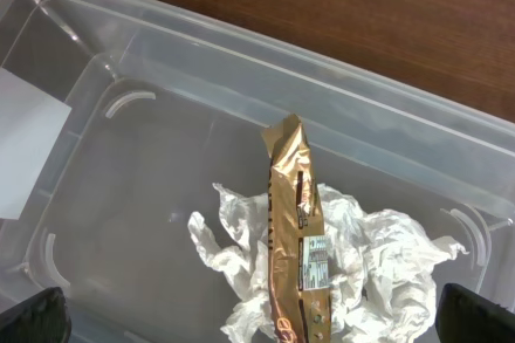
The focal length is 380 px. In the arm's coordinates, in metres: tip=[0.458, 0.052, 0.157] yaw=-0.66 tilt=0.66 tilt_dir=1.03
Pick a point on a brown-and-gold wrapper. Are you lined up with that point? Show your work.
Brown-and-gold wrapper: at (297, 265)
Where the gripper would land if lowered straight down: (272, 275)
Gap right in the picture ≈ 0.014 m
Gap up in the picture ≈ 0.006 m
Picture right, in the arm's axes = (cos(yaw), sin(yaw)) = (cos(-0.66), sin(-0.66)) = (0.790, -0.613)
Picture up, in the arm's axes = (-sin(yaw), cos(yaw)) = (0.613, 0.790)
Move = gap right × picture right + gap up × picture up = 0.014 × (0.790, -0.613) + 0.006 × (0.613, 0.790) = (0.015, -0.004) m
Goal = tip + move = (0.458, 0.052) + (0.015, -0.004) = (0.473, 0.048) m
Distance to move = √(0.015² + (-0.004)²) = 0.016 m
Lined up (within 0.02 m)? 0.016 < 0.02, so yes
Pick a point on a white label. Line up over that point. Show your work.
White label: at (316, 280)
Where the gripper would land if lowered straight down: (272, 275)
Gap right in the picture ≈ 0.025 m
Gap up in the picture ≈ -0.002 m
Picture right, in the arm's axes = (cos(yaw), sin(yaw)) = (cos(-0.66), sin(-0.66)) = (0.790, -0.613)
Picture up, in the arm's axes = (-sin(yaw), cos(yaw)) = (0.613, 0.790)
Move = gap right × picture right + gap up × picture up = 0.025 × (0.790, -0.613) + (-0.002) × (0.613, 0.790) = (0.019, -0.017) m
Goal = tip + move = (0.458, 0.052) + (0.019, -0.017) = (0.477, 0.035) m
Distance to move = √(0.019² + (-0.017)²) = 0.025 m
Lined up before moving (within 0.02 m)? 0.025 ≥ 0.02, so no
